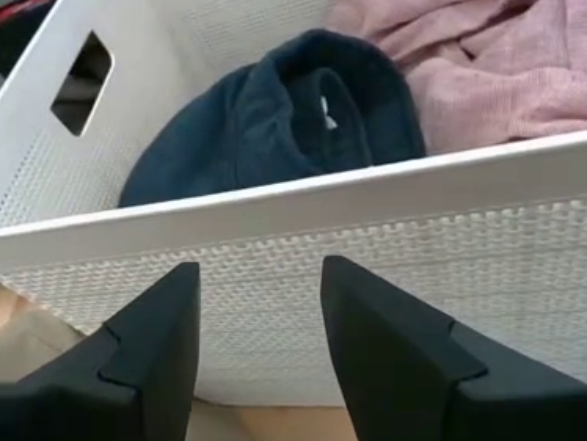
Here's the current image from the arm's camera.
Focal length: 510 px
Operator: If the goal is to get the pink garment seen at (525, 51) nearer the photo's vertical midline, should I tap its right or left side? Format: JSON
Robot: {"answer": "right"}
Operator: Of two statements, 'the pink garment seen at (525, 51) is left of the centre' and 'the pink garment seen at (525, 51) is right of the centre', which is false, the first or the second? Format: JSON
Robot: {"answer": "the first"}
